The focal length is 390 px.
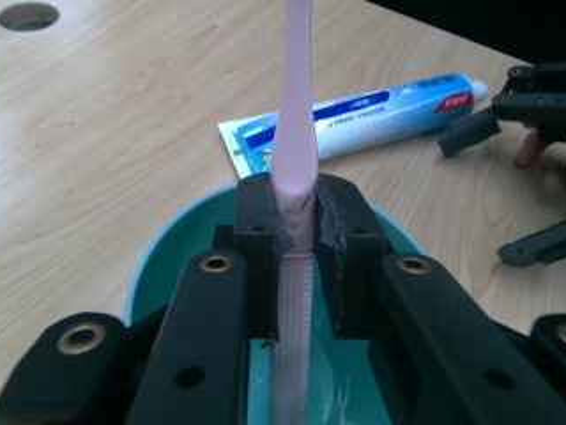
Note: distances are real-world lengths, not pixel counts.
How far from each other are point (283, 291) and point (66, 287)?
0.152 meters

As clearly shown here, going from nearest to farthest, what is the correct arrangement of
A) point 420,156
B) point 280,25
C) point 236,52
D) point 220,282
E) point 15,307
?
point 220,282 → point 15,307 → point 420,156 → point 236,52 → point 280,25

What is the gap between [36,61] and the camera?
0.296 meters

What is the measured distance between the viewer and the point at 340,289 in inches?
3.21

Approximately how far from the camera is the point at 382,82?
341 mm

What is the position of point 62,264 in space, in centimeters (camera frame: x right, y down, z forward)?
(-11.9, 2.8, 20.3)

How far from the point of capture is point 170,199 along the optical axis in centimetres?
23.7

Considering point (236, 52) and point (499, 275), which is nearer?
point (499, 275)

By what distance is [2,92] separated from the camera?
271mm

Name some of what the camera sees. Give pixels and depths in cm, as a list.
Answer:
- teal cup (160, 266): 10.7 cm
- pink toothbrush (294, 124): 9.0 cm

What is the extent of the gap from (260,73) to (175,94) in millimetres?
76

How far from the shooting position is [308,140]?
8.9 cm

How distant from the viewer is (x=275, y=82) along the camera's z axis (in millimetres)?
320

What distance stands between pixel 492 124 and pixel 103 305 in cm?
27.0

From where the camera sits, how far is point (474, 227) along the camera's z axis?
0.847 feet

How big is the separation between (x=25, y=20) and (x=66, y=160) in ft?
0.618

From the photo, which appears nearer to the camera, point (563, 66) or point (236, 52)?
point (563, 66)

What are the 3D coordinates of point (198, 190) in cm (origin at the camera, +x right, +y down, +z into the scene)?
(-5.4, -1.4, 24.4)
